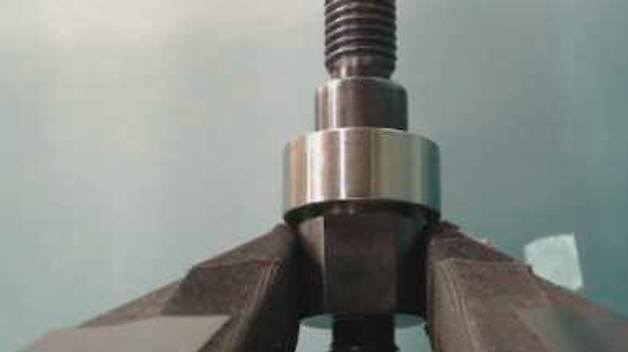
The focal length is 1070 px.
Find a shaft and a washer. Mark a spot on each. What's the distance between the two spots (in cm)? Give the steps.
Shaft: pixel (357, 35), depth: about 16.2 cm
Washer: pixel (357, 173), depth: about 15.5 cm
Offset in the image plane: about 2.1 cm
Depth offset = 16.2 - 15.5 = 0.7 cm
Distance = sqrt(offset in the image plane^2 + depth offset^2) = sqrt(2.1^2 + 0.7^2) = 2.2 cm
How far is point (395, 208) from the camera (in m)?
0.16
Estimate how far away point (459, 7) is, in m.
0.26
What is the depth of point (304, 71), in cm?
26.3
